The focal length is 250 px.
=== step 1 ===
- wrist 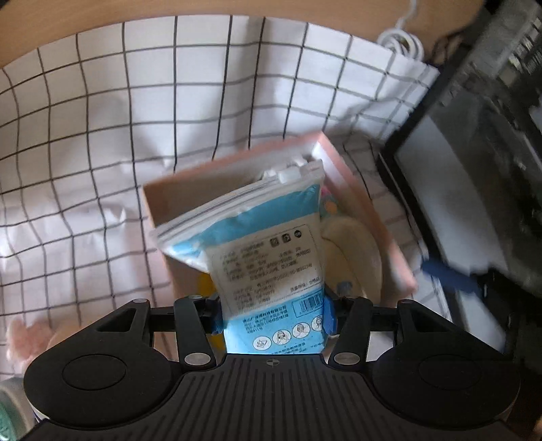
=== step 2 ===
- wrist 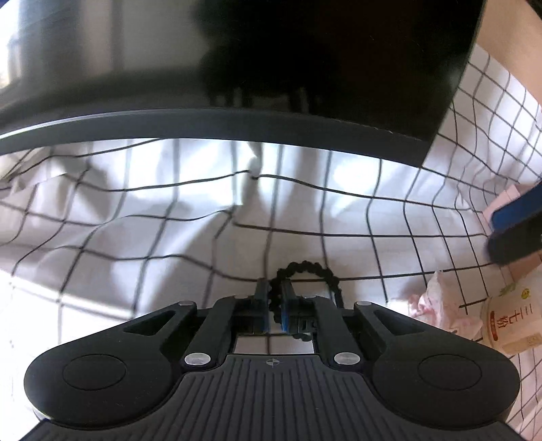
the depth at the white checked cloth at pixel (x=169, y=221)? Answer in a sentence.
I'd say 6.5 inches.
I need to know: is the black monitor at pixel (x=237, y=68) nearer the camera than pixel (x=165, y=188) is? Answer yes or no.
Yes
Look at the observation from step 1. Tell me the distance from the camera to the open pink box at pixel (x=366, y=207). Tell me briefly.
Looks like 9.4 inches.
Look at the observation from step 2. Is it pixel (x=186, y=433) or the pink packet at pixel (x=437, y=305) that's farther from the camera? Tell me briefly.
Looks like the pink packet at pixel (x=437, y=305).
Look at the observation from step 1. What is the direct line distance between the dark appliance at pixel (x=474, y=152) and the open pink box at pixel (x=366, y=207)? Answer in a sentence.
It's about 5.5 inches.
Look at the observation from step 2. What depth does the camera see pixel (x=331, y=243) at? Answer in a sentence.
Its depth is about 8.1 inches.
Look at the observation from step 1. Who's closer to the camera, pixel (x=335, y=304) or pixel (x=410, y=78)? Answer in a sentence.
I'd say pixel (x=335, y=304).
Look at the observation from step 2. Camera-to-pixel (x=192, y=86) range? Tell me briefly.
Looks like 4.2 inches.
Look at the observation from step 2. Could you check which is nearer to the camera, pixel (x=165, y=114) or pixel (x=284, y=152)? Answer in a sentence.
It looks like pixel (x=165, y=114) is nearer.
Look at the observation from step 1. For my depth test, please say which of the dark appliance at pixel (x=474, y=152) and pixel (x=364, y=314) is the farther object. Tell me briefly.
The dark appliance at pixel (x=474, y=152), I'd say.
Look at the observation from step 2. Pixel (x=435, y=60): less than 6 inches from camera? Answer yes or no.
Yes
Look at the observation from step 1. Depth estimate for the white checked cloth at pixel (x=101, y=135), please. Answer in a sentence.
It's 7.7 inches away.
